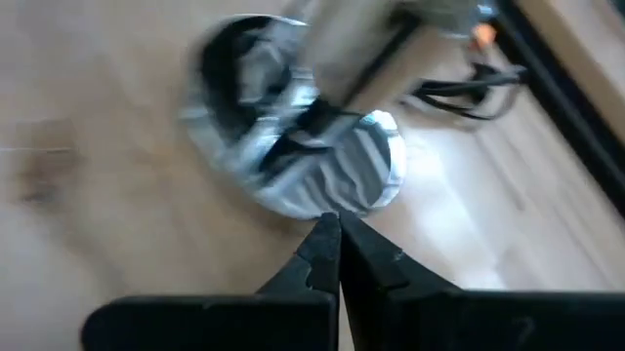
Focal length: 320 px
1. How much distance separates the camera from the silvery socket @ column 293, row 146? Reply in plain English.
The silvery socket @ column 293, row 146 has a depth from the camera of 4.7 in.
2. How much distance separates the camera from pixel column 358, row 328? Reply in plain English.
Pixel column 358, row 328 has a depth from the camera of 3.3 in.
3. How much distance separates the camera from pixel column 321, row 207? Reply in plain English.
Pixel column 321, row 207 has a depth from the camera of 4.9 in.
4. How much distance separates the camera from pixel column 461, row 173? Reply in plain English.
Pixel column 461, row 173 has a depth from the camera of 7.6 in.
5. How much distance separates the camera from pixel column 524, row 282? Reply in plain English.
Pixel column 524, row 282 has a depth from the camera of 6.8 in.
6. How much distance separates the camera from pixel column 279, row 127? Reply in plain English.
Pixel column 279, row 127 has a depth from the camera of 4.6 in.
